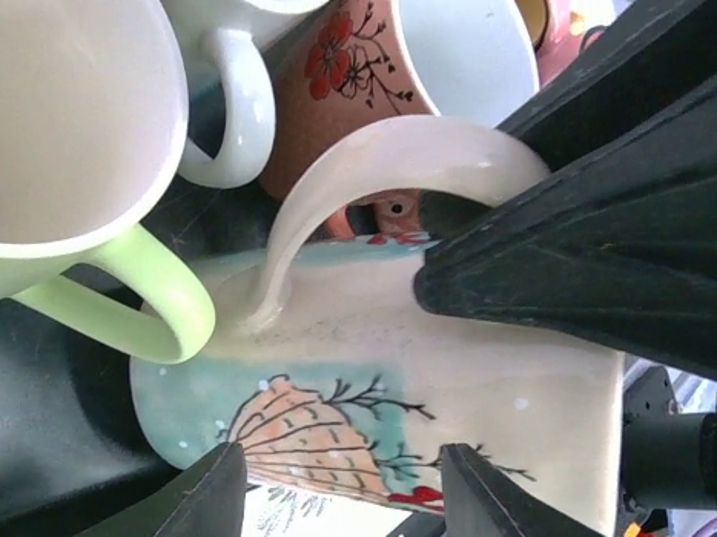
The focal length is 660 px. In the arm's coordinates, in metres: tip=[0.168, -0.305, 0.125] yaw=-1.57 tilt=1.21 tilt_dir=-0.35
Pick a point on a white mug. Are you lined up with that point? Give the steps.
White mug: pixel (229, 22)
Spot straight below the gripper: (129, 466)
Gap right in the picture ≈ -0.017 m, after correcting for the viewing angle (in raw pixels, the point is right of the landing spot)
Gap up in the picture ≈ 0.122 m
Picture right, in the arm's axes = (cos(yaw), sin(yaw)) = (cos(-1.57), sin(-1.57)) = (0.001, -1.000)
Picture up, in the arm's axes = (-sin(yaw), cos(yaw)) = (1.000, 0.001)
Move = gap right × picture right + gap up × picture up = -0.017 × (0.001, -1.000) + 0.122 × (1.000, 0.001) = (0.122, 0.017) m
Goal = tip + move = (0.168, -0.305) + (0.122, 0.017) = (0.290, -0.288) m
Distance to move = √(0.122² + 0.017²) = 0.123 m
Lined up (within 0.02 m)? 0.123 ≥ 0.02, so no
